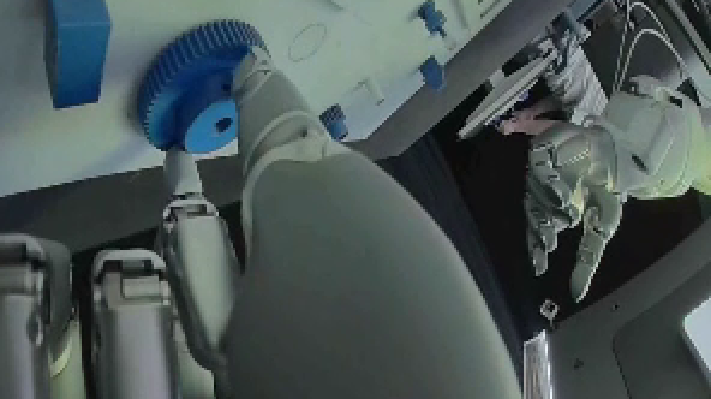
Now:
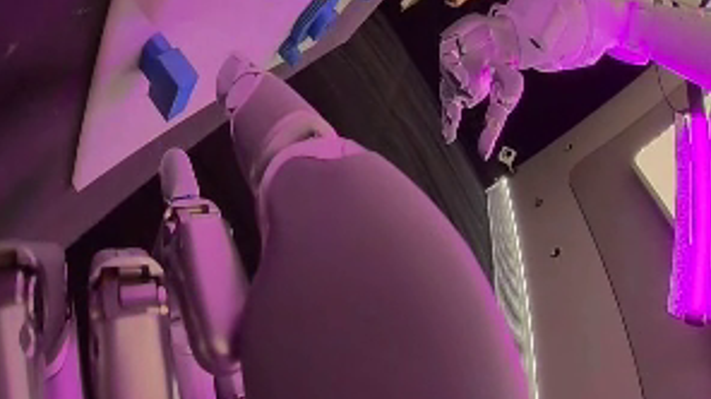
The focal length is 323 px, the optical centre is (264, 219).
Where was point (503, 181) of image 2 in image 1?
[542, 336]
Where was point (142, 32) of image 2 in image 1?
out of view
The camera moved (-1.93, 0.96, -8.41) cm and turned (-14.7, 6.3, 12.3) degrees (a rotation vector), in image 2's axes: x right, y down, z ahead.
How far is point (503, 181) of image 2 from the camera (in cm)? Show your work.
Same point in image 1: (542, 336)
Lens distortion: too large to triangulate
Depth by eye ≈ 238.7 cm
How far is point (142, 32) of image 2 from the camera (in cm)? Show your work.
Same point in image 1: out of view, so can't triangulate
Depth by eye ≈ 12.1 cm
